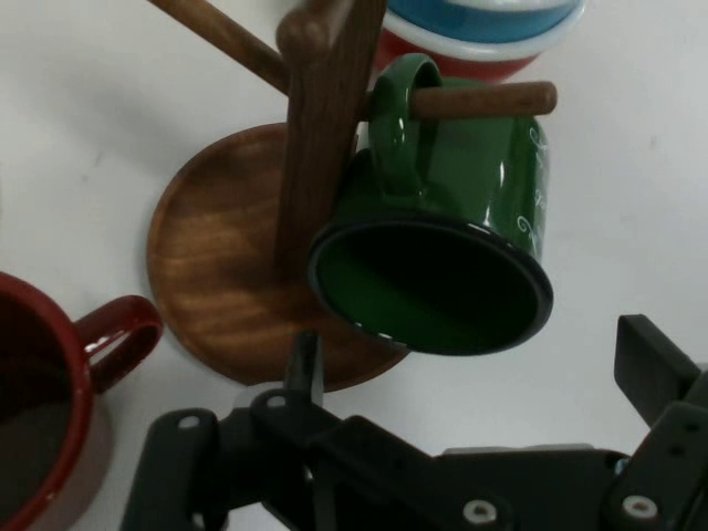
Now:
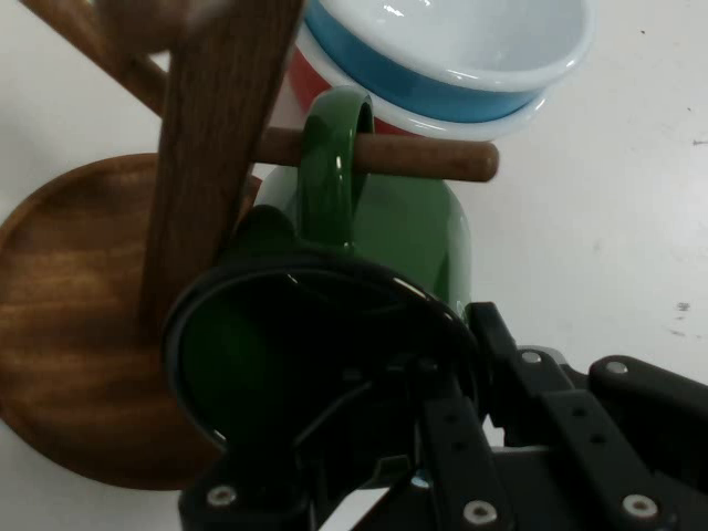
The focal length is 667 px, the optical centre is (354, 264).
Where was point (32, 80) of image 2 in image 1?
[165, 74]
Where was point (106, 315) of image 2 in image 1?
[250, 261]
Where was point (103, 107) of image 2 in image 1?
[224, 90]
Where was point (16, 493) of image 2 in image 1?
[199, 403]
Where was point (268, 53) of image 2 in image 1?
[366, 38]
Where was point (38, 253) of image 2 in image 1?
[191, 216]
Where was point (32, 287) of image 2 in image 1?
[191, 243]
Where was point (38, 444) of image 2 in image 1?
[211, 364]
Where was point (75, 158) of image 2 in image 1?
[208, 136]
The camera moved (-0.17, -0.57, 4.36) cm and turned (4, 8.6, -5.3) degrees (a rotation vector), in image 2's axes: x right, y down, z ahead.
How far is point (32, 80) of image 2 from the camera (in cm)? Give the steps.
Match in image 1: (165, 74)
Lens distortion: small
Without the rotation = (165, 74) rotated by (-4, -8.6, 5.3) degrees = (73, 93)
Shift in x = 73 − 32 = 41 px
Pixels from centre = 73 − 354 = -281 px
Depth = (focal length × move right − pixels from centre × move ahead) ÷ shift = (667 × (-0.17) − (-281) × 4.36) ÷ 41 = (-113.39 − (-1225.16)) ÷ 41 = 1111.77 ÷ 41 = 27.1 cm
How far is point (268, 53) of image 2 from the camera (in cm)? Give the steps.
Match in image 1: (366, 38)
Lens distortion: small
Without the rotation = (366, 38) rotated by (-4, -8.6, 5.3) degrees = (285, 85)
Shift in y = 85 − 53 = 32 px
Pixels from centre = 85 − 264 = -179 px
Depth = (focal length × move down − pixels from centre × move ahead) ÷ shift = (667 × (-0.57) − (-179) × 4.36) ÷ 32 = (-380.19 − (-780.44)) ÷ 32 = 400.25 ÷ 32 = 12.5 cm
